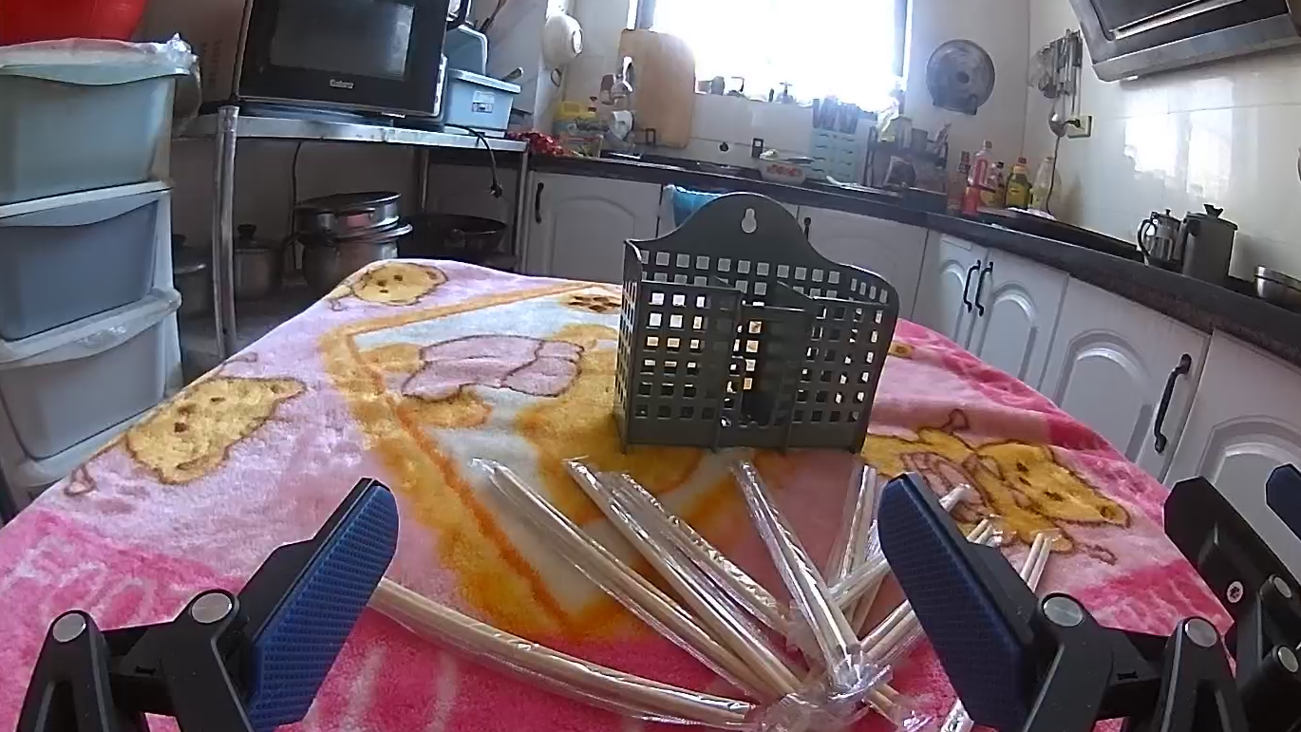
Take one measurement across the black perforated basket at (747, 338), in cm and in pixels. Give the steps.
Real span ≈ 17.4 cm
Opposite edges: (754, 446), (759, 196)
Span in the image = sqrt((759 - 754)^2 + (446 - 196)^2) = 250 px
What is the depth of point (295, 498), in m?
0.254
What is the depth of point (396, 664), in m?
0.173
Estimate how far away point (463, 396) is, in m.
0.403
